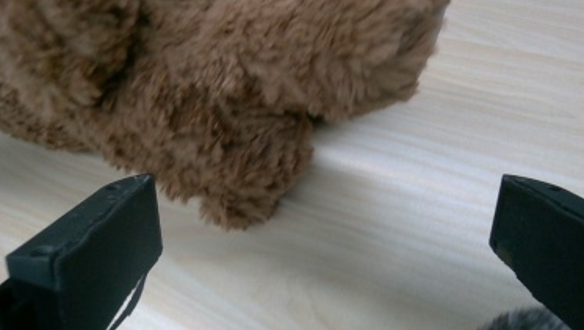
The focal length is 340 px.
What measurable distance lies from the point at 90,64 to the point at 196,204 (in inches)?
4.31

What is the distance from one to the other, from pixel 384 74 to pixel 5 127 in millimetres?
260

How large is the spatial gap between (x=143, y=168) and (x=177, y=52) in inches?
2.84

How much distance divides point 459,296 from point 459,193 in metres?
0.062

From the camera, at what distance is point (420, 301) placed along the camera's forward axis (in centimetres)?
19.0

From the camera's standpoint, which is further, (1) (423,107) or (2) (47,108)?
(1) (423,107)

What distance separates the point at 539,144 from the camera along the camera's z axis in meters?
0.222

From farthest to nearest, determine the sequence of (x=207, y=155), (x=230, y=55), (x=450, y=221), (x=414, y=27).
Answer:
(x=450, y=221) → (x=207, y=155) → (x=230, y=55) → (x=414, y=27)

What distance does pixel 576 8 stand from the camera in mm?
270

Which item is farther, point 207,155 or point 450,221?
point 450,221

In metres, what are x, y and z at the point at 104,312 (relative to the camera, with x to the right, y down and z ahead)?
(-0.037, 0.029, 0.068)

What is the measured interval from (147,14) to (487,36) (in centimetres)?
25.2

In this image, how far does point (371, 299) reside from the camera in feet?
0.634

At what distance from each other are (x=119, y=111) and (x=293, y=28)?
0.102 meters

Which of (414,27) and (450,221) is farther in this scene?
(450,221)

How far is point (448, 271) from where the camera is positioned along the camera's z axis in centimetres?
19.5

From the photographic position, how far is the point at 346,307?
0.634 ft

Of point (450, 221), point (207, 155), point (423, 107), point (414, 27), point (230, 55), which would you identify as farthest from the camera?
point (423, 107)

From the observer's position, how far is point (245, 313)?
19.9 centimetres

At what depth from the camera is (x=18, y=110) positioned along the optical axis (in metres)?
0.222

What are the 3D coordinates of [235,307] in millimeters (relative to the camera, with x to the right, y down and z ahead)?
(-33, 84, 201)

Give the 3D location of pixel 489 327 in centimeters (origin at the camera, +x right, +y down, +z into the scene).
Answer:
(10.4, 8.6, 17.9)

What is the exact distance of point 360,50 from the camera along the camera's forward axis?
132mm
